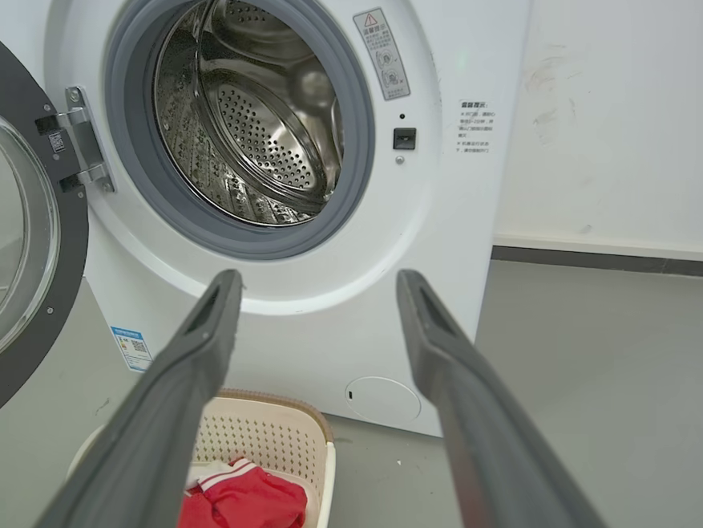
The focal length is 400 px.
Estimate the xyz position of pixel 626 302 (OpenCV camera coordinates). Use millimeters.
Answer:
(607, 84, 941)

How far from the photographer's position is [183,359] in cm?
8.1

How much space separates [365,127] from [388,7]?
0.11 metres

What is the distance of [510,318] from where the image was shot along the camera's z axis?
91.3cm

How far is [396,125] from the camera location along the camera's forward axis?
409 millimetres

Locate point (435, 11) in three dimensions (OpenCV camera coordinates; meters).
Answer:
(0.069, -0.210, 0.334)

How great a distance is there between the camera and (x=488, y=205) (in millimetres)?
413

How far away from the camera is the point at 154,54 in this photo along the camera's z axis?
1.526 feet

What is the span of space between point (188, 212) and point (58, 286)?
19.7 cm

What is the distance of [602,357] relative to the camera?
0.81 meters

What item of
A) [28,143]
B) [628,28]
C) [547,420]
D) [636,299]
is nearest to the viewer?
[28,143]

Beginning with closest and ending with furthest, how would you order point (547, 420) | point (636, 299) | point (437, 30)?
point (437, 30), point (547, 420), point (636, 299)

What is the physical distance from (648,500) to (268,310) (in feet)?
1.95

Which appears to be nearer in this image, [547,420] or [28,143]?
[28,143]

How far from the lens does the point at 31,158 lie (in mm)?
427

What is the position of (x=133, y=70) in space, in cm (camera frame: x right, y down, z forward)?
(-26.3, -23.4, 45.0)

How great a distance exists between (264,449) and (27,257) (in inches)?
16.45

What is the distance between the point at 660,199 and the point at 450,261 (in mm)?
763

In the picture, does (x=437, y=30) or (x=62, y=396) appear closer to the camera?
(x=437, y=30)

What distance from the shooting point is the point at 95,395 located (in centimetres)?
73.4

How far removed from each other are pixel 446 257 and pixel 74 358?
837mm

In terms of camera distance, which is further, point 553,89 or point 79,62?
point 553,89

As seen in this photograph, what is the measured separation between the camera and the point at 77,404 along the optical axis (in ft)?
2.35
